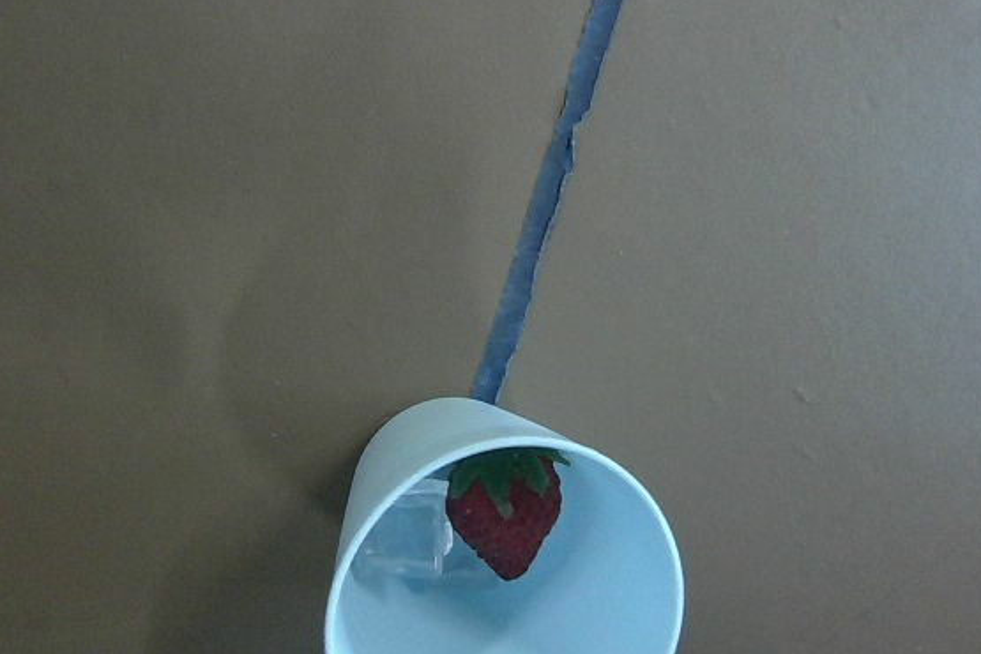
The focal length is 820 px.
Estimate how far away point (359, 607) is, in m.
0.215
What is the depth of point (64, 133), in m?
0.221
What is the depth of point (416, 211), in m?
0.245
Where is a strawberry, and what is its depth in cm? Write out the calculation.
Position in the image: (504, 494)
Opposite edges: (446, 502), (556, 518)
Span in pixels = √((556 − 446)² + (518 − 502)²) = 111 px
Actual span ≈ 3.1 cm
Distance from the camera = focal length × actual span ÷ span in pixels = 820 × 3.1 ÷ 111 = 22.9 cm
